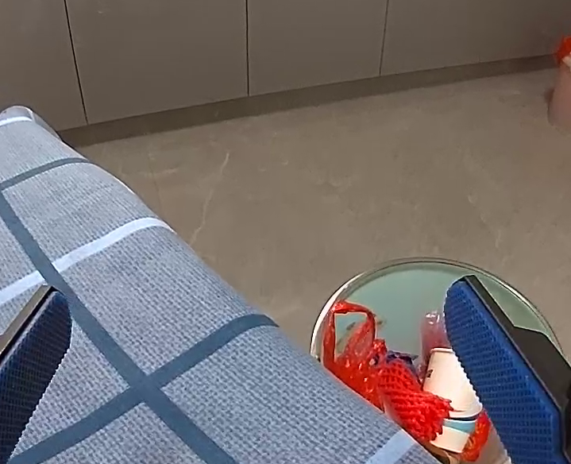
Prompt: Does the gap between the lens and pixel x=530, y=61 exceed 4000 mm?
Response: No

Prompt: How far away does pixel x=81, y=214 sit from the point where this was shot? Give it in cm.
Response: 31.6 cm

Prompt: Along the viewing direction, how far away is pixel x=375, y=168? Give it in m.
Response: 1.177 m

